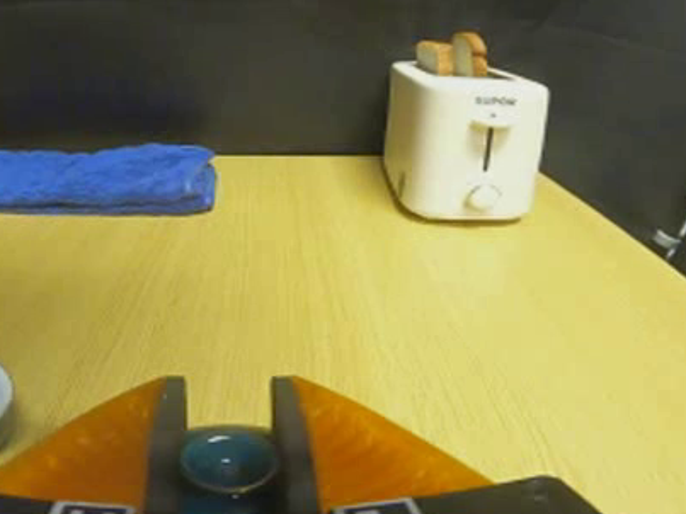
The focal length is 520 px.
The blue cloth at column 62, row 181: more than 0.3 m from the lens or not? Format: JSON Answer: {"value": true}
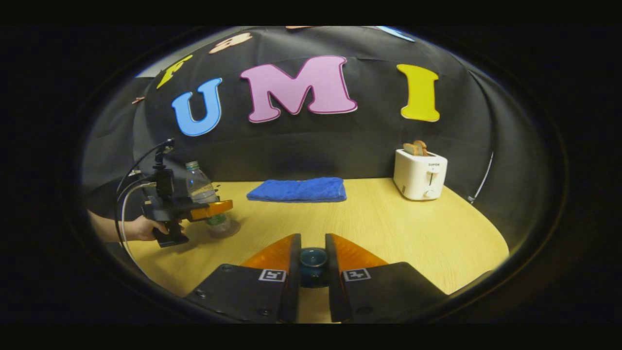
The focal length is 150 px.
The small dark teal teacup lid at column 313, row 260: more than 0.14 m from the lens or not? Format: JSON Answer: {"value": false}
